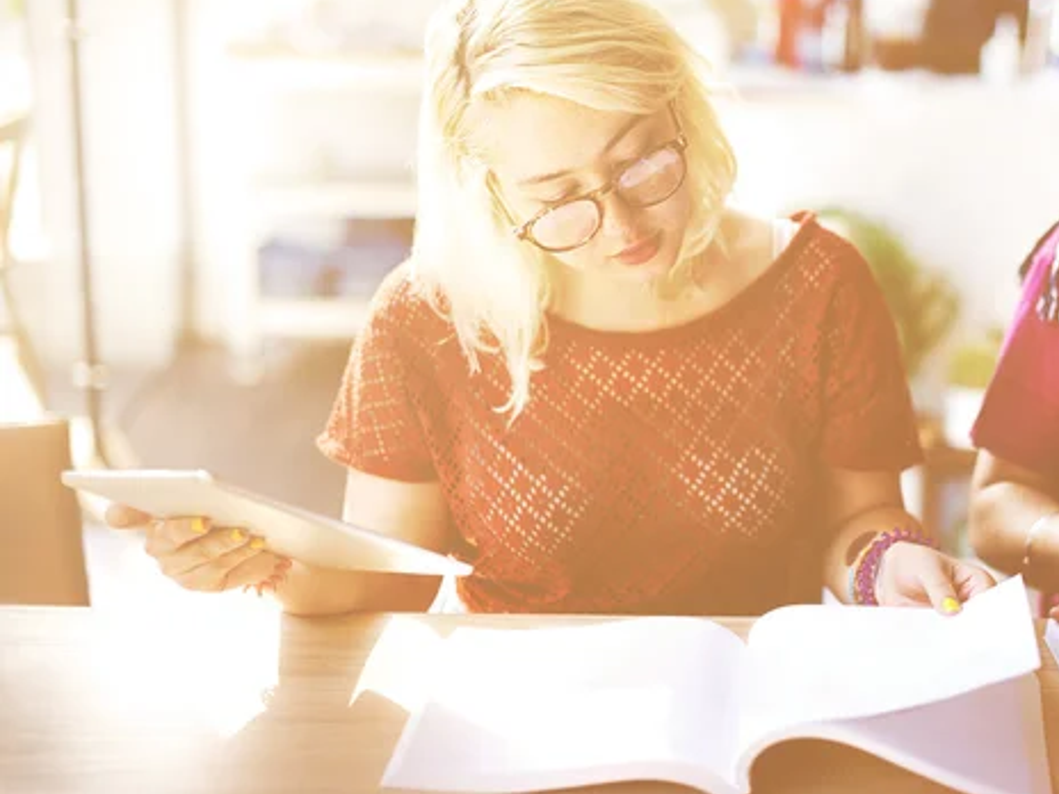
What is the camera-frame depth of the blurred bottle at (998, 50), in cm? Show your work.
Opposite edges: (1003, 16), (999, 83)
Actual size parallel to the image plane ≈ 14.4 cm
Apparent size = sqrt((1003 - 999)^2 + (83 - 16)^2) = 67 px
Focal length ≈ 1530 px
Depth = focal length * actual size / apparent size = 1530 * 14.4 / 67 = 328.8 cm
